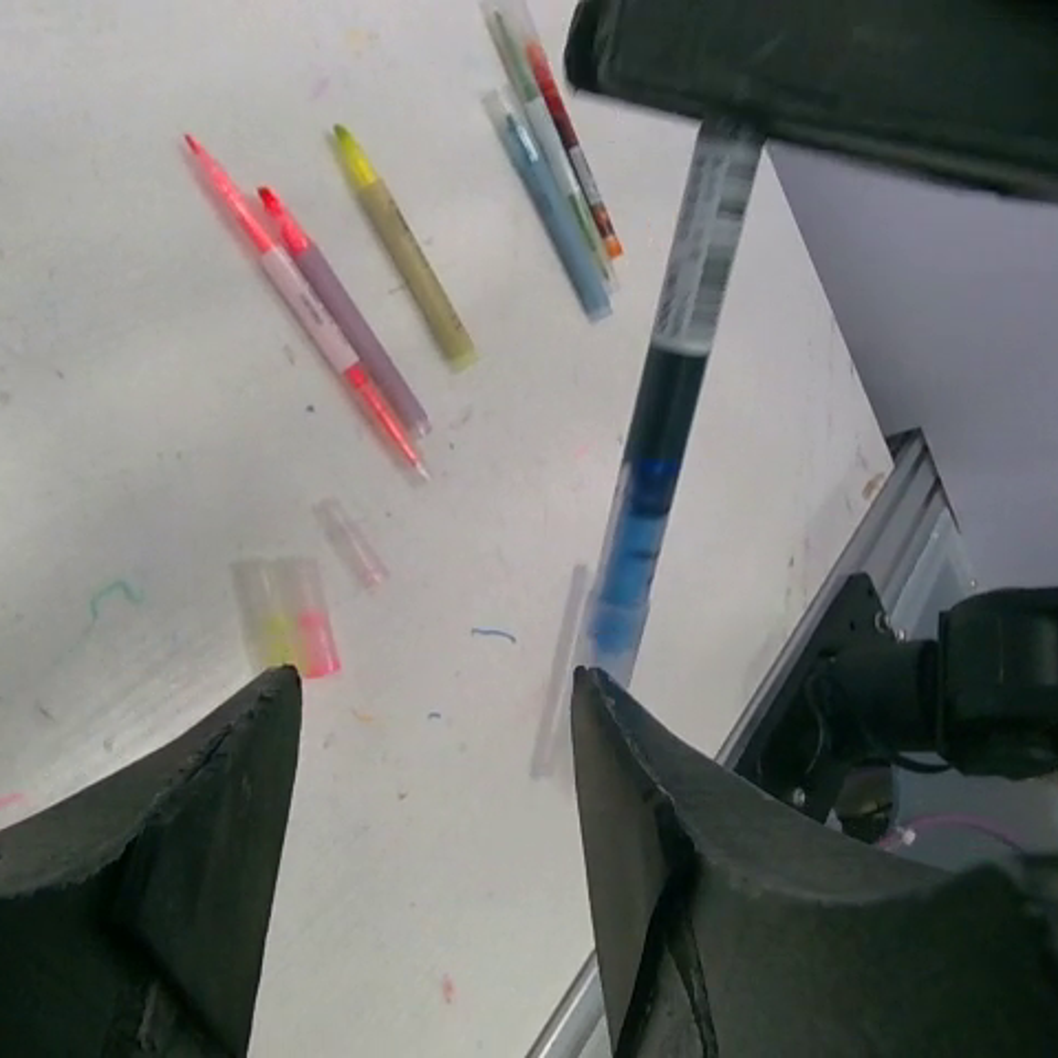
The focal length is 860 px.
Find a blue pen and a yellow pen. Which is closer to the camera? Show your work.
Blue pen: pixel (554, 210), depth: about 41.5 cm
Yellow pen: pixel (382, 214), depth: about 33.9 cm
Depths: 33.9 < 41.5
Closer to the camera: yellow pen
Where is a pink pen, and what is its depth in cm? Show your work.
Location: (276, 263)
Opposite edges: (186, 138), (427, 477)
Span in the image = sqrt((427 - 186)^2 + (477 - 138)^2) = 416 px
True span: about 14.5 cm
Depth = focal length * true span / span in the image = 860 * 14.5 / 416 = 30.0 cm
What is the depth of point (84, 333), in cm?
25.6
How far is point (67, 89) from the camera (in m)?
0.265
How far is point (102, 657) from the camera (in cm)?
24.3
